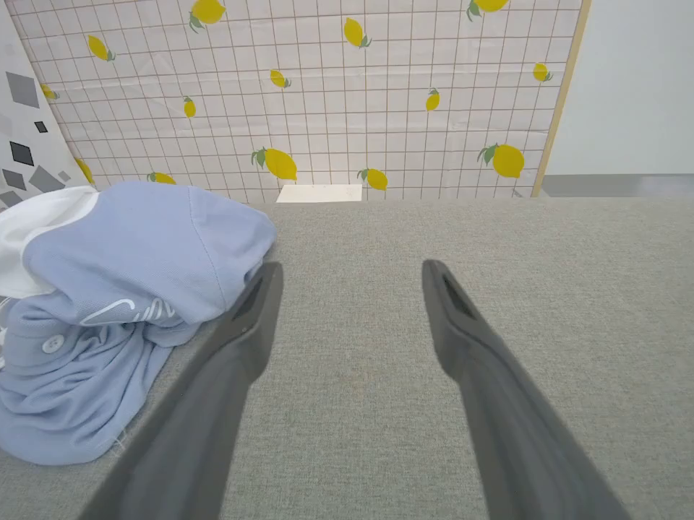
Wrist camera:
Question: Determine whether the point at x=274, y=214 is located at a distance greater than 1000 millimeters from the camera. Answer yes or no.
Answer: no

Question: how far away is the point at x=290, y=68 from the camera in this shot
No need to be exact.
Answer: 767 millimeters

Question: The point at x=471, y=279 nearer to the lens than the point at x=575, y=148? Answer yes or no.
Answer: yes

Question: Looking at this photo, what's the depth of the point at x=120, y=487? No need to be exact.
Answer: 50 millimeters

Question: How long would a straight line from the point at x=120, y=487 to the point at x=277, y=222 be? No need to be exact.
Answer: 365 millimeters

